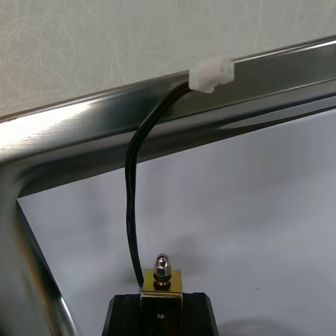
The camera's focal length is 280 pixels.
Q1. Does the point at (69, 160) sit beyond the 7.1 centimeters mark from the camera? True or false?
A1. true

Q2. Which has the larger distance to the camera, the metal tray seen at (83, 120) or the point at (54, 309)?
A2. the point at (54, 309)

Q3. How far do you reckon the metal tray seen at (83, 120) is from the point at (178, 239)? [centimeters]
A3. 6.3 centimeters

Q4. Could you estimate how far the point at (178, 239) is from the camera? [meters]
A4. 0.112 meters

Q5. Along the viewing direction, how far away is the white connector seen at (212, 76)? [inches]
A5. 3.0 inches

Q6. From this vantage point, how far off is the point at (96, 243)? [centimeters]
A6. 10.8 centimeters

